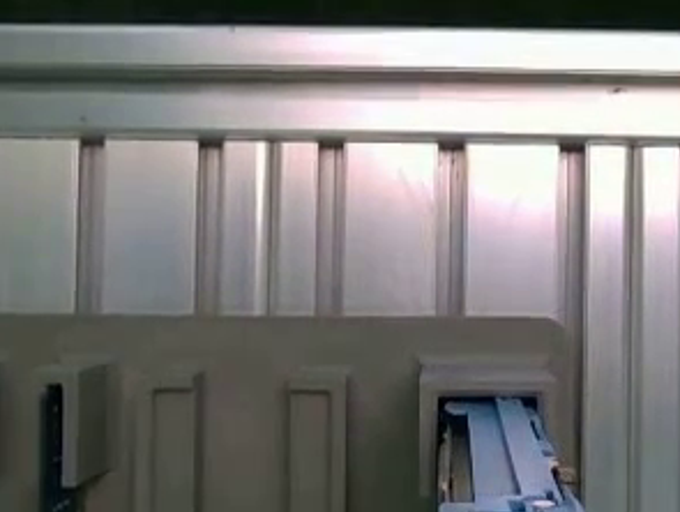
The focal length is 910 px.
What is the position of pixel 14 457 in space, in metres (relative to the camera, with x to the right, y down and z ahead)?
(-0.101, 0.063, 0.303)

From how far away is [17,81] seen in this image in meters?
0.31

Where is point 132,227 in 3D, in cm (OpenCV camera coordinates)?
(-6.7, -1.0, 30.9)

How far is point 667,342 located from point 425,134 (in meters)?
0.10

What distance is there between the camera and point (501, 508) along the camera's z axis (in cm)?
15.4

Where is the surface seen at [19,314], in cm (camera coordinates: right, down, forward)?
(-10.2, 1.9, 30.9)

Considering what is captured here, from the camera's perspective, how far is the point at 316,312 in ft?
0.99

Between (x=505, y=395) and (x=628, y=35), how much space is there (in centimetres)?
12.5

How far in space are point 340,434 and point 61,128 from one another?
0.14 m

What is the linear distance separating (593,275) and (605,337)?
0.02 meters

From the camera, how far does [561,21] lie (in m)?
1.08

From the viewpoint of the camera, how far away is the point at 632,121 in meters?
0.29

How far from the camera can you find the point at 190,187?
306 millimetres

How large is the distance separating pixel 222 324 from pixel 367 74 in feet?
0.30

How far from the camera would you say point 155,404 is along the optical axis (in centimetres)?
29.2

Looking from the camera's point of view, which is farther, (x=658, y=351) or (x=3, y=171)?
(x=3, y=171)

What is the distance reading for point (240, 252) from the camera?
30.4cm

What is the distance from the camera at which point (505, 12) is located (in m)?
1.08

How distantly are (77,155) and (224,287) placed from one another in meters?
0.07
